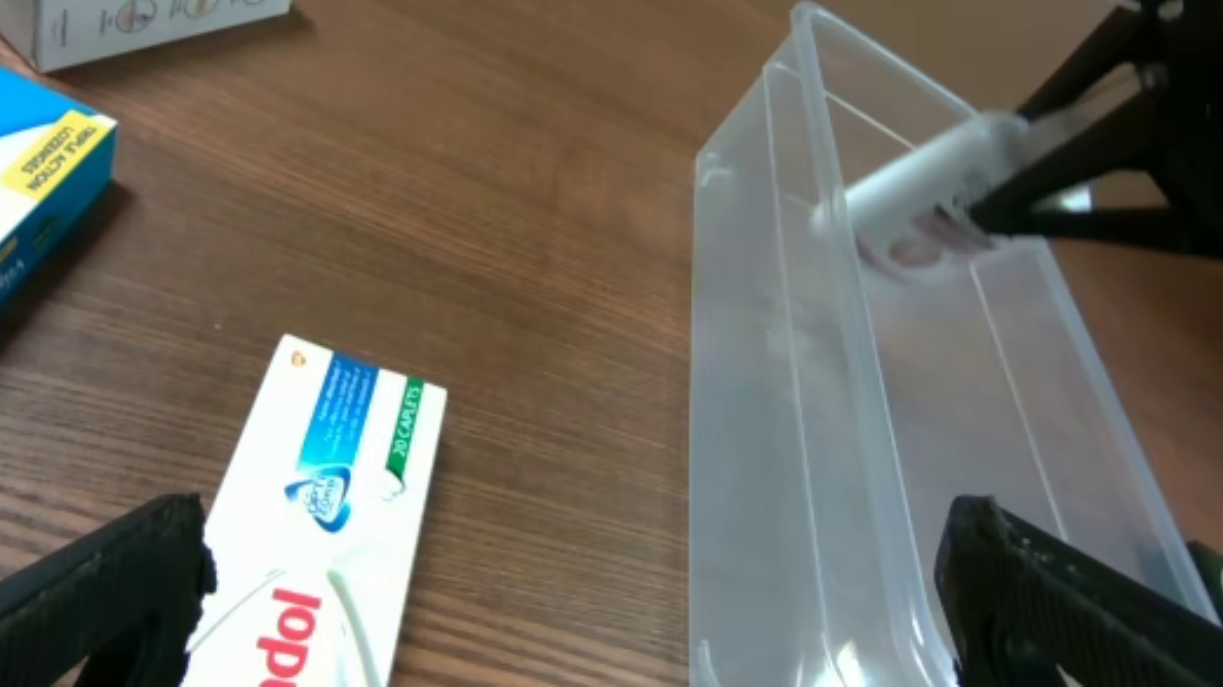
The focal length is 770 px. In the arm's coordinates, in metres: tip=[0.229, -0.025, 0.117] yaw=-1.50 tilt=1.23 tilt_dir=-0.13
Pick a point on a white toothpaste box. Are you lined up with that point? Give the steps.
White toothpaste box: pixel (311, 525)
Going straight down, the gripper lands: below the picture
Error right in the picture ≈ -0.013 m
Error up in the picture ≈ 0.038 m
Picture right, in the arm's axes = (cos(yaw), sin(yaw)) = (cos(-1.50), sin(-1.50)) = (0.071, -0.997)
Picture up, in the arm's axes = (-sin(yaw), cos(yaw)) = (0.997, 0.071)
Move = error right * picture right + error up * picture up = -0.013 * (0.071, -0.997) + 0.038 * (0.997, 0.071) = (0.037, 0.016) m
New position = tip + move = (0.229, -0.025) + (0.037, 0.016) = (0.266, -0.009) m
Distance to move = sqrt(0.037^2 + 0.016^2) = 0.040 m
Lined up (within 0.02 m)? 0.040 >= 0.02, so no
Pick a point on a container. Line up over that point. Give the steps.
Container: pixel (836, 436)
Going straight down, the gripper lands: below the picture
Error right in the picture ≈ 0.113 m
Error up in the picture ≈ 0.069 m
Picture right, in the arm's axes = (cos(yaw), sin(yaw)) = (cos(-1.50), sin(-1.50)) = (0.071, -0.997)
Picture up, in the arm's axes = (-sin(yaw), cos(yaw)) = (0.997, 0.071)
Move = error right * picture right + error up * picture up = 0.113 * (0.071, -0.997) + 0.069 * (0.997, 0.071) = (0.077, -0.108) m
New position = tip + move = (0.229, -0.025) + (0.077, -0.108) = (0.306, -0.133) m
Distance to move = sqrt(0.077^2 + (-0.108)^2) = 0.133 m
Already lined up (within 0.02 m)? 0.133 >= 0.02, so no
